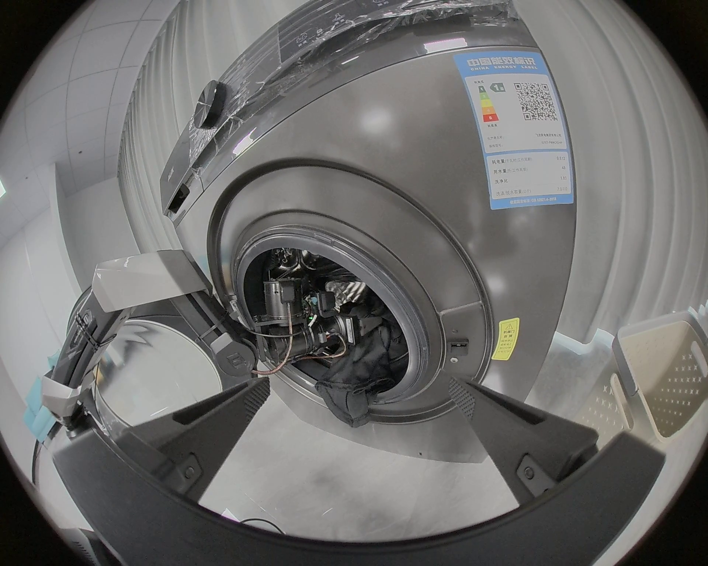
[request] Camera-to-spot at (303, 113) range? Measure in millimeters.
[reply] 120
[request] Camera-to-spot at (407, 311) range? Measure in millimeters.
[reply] 187
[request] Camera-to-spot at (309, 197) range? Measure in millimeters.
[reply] 166
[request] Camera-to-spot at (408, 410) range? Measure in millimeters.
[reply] 276
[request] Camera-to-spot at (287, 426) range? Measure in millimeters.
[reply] 590
